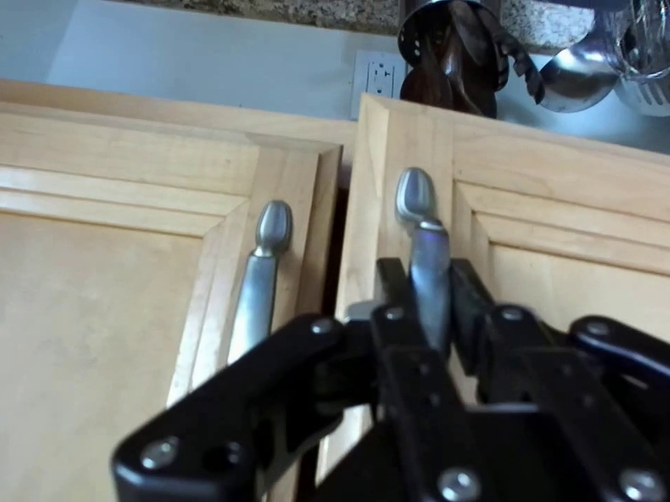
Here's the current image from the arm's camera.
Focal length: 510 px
Distance from camera to the surface at [123, 199]: does it exceed 0.3 m?
Answer:
No
Is the surface at [161, 54] farther from the camera than the surface at [235, 195], or is it the other way around? Use a full sentence.
Answer:
Between the surface at [235, 195] and the surface at [161, 54], the one that lies farther from the camera is the surface at [161, 54].
If I'm looking through this camera, how far away is the surface at [289, 235]? Use a full sentence.
Answer:
The surface at [289, 235] sits 0.22 m from the camera.
Quick check: how far is the surface at [161, 54] from the surface at [529, 270]? Use a full sentence.
Answer:
The distance separating the surface at [161, 54] and the surface at [529, 270] is roughly 0.62 m.
Out of the surface at [321, 409] and the surface at [49, 445], which is closer in? Use a full sentence.
Answer:
From the camera's viewpoint, the closer of the surface at [321, 409] and the surface at [49, 445] is the surface at [321, 409].
0.09 m — is the surface at [529, 270] closer than that to the camera?
Answer:
No
